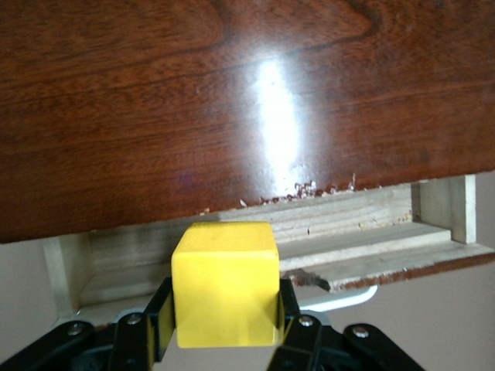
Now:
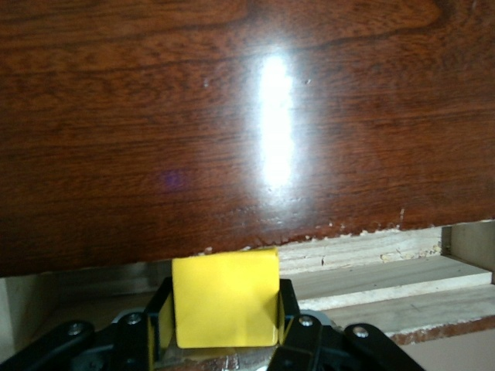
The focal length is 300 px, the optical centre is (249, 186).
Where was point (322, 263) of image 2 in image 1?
[308, 232]
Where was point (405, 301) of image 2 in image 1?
[375, 256]
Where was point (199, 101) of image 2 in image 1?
[194, 103]
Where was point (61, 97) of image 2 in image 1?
[98, 107]
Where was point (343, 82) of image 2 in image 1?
[299, 81]
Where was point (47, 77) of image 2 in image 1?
[88, 94]
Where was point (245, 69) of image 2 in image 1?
[225, 78]
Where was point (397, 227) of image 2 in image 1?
[351, 189]
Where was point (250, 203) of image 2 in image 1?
[235, 175]
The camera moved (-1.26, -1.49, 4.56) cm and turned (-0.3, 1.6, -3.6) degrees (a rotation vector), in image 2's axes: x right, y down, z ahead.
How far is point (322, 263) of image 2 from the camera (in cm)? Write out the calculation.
Match in image 1: (308, 232)
Lens distortion: small
Corrected for the turn = (308, 232) rotated by (0.3, -1.6, 3.6) degrees = (296, 234)
Parallax in y = 234 − 263 = -29 px
Pixels from centre = 234 − 186 = 48 px
Depth = (focal length × move down − pixels from centre × move ahead) ÷ parallax = (300 × (-1.49) − 48 × 4.56) ÷ (-29) = (-447 − 218.88) ÷ (-29) = -665.88 ÷ (-29) = 23.0 cm
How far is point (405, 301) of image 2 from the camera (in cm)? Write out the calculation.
Match in image 1: (375, 256)
Lens distortion: small
Corrected for the turn = (375, 256) rotated by (0.3, -1.6, 3.6) degrees = (361, 261)
Parallax in x = 361 − 405 = -44 px
Pixels from centre = 361 − 249 = 112 px
Depth = (focal length × move right − pixels from centre × move ahead) ÷ parallax = (300 × (-1.26) − 112 × 4.56) ÷ (-44) = (-378 − 510.72) ÷ (-44) = -888.72 ÷ (-44) = 20.2 cm
